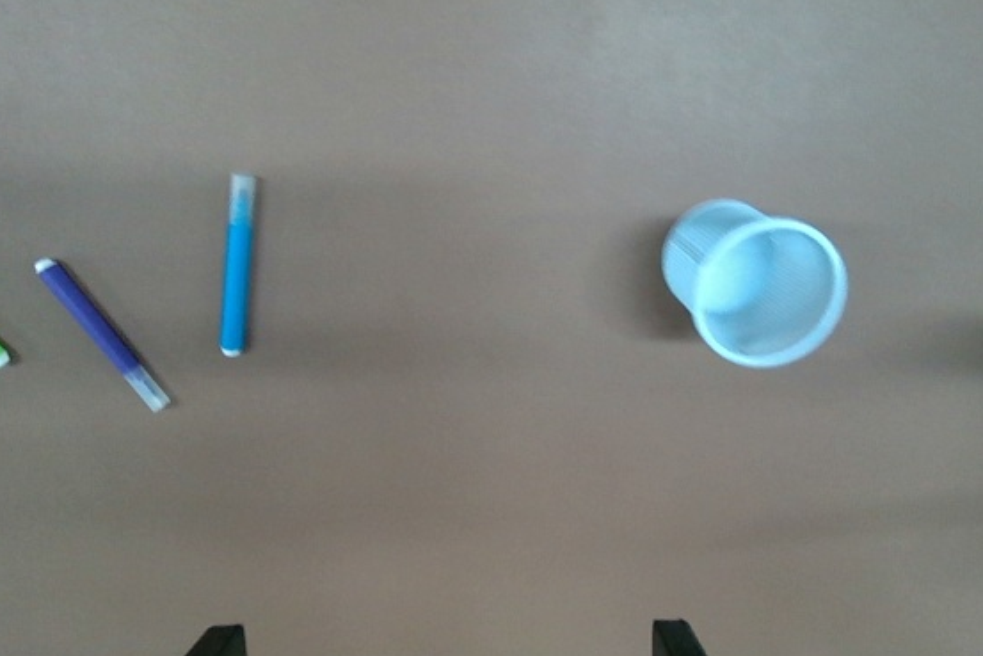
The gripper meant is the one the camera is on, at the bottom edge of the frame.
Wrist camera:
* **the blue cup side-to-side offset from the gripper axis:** 19.9 cm right
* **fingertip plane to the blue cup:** 33.1 cm
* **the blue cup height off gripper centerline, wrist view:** 9.6 cm up
